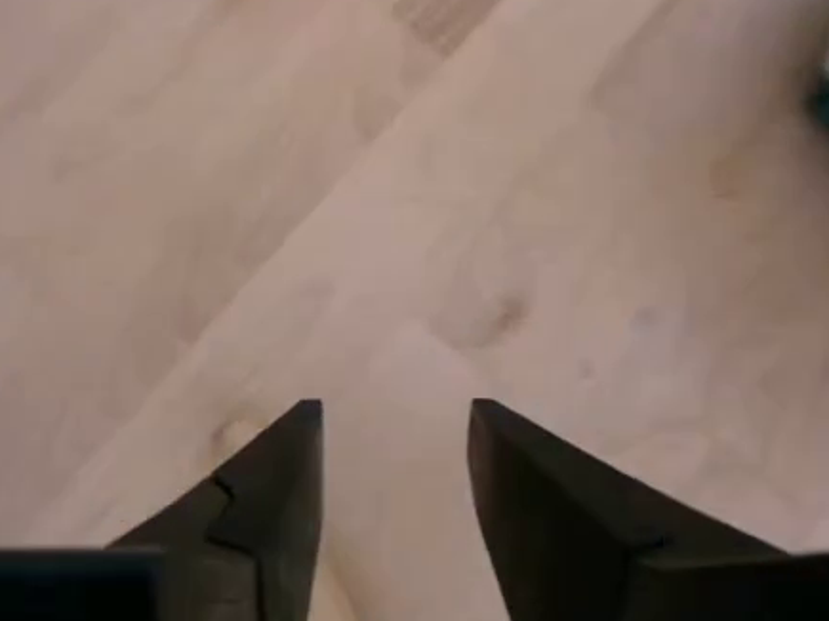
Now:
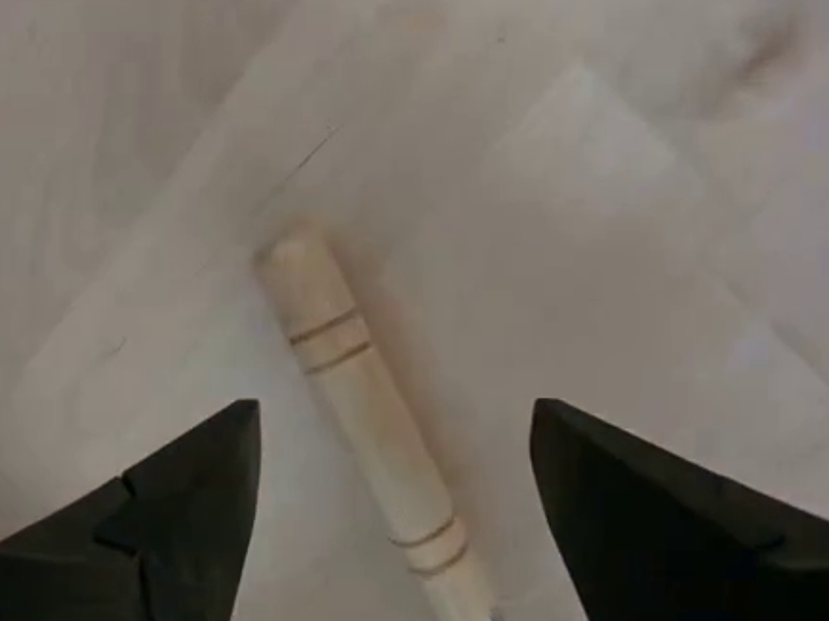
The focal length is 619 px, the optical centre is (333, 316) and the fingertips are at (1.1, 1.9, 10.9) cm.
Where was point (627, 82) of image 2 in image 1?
[438, 328]
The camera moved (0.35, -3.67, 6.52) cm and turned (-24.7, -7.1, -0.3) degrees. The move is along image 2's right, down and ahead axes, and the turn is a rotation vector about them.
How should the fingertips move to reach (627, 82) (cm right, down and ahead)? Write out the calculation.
Same point in image 1: (438, 328)
Lens distortion: small
Corrected for the turn = (438, 328) rotated by (24.7, 7.1, 0.3) degrees = (535, 42)
Shift in x = 535 - 627 = -92 px
Pixels from centre = 535 - 333 = 202 px
Depth = (focal length * move right - pixels from centre * move ahead) / shift = (619 * 0.35 - 202 * 6.52) / (-92) = (216.65 - 1317.04) / (-92) = -1100.39 / (-92) = 12.0 cm
Right of the camera = (x - centre x) * depth / focal length = (627 - 333) * 12.0 / 619 = 5.7 cm
Down from the camera = (y - centre y) * depth / focal length = (82 - 316) * 12.0 / 619 = -4.5 cm
Offset = (right, down, depth) - fingertips = (5.7, -4.5, 12.0) - (1.1, 1.9, 10.9) = (4.6, -6.4, 1.1) cm
Between the fingers? no
